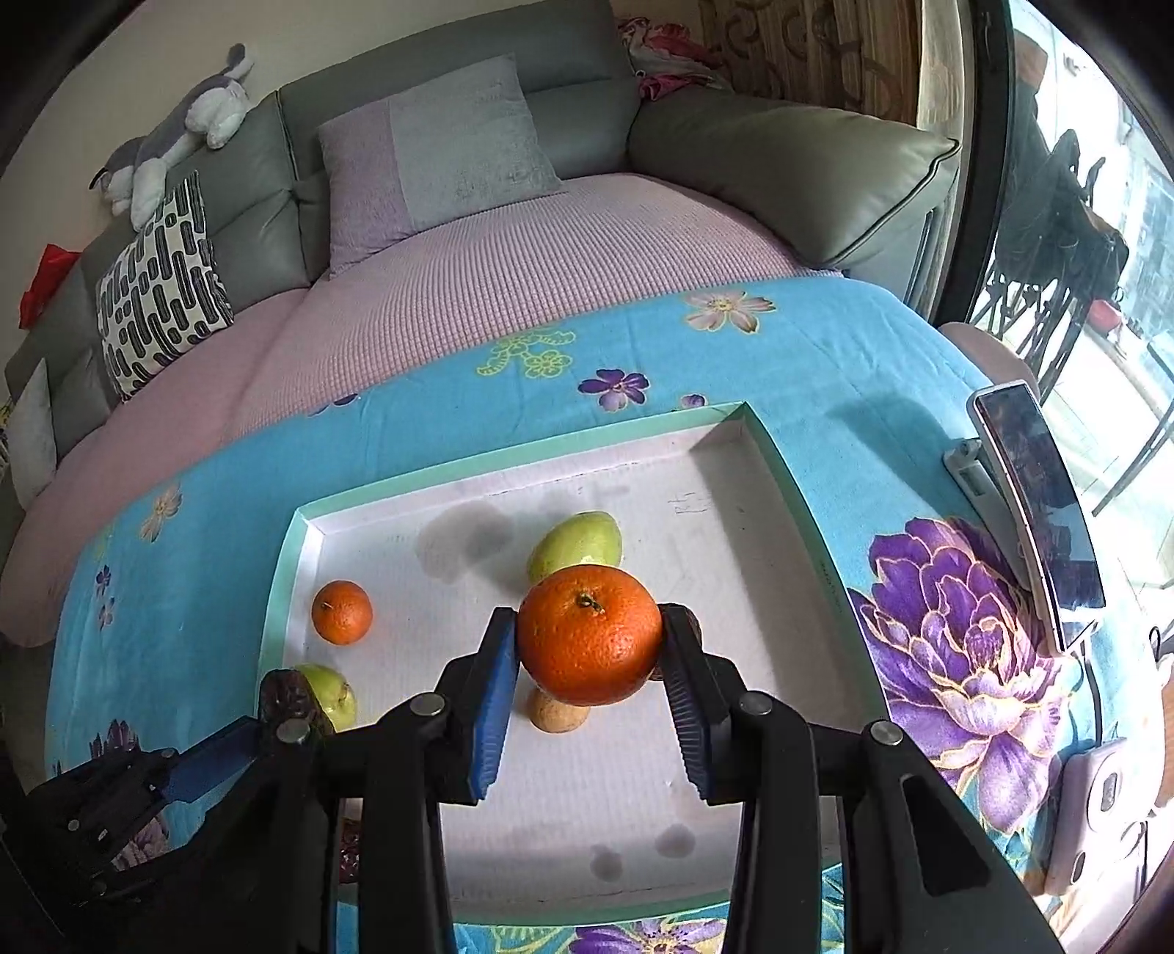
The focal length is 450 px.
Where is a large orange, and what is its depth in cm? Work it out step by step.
Pixel: (588, 624)
Edge pixels: (516, 635), (661, 635)
Size in the image = 661 − 516 = 145 px
True size ≈ 3.6 cm
Depth = focal length × true size / size in the image = 450 × 3.6 / 145 = 11.2 cm
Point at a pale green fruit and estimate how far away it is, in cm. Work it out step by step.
Pixel: (585, 538)
Edge pixels: (531, 554), (621, 535)
Size in the image = √((621 − 531)² + (554 − 535)²) = 92 px
True size ≈ 4.2 cm
Depth = focal length × true size / size in the image = 450 × 4.2 / 92 = 20.5 cm
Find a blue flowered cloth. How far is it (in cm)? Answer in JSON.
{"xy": [853, 385], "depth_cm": 27.5}
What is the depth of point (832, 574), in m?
0.179
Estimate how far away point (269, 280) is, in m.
0.704
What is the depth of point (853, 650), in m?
0.162
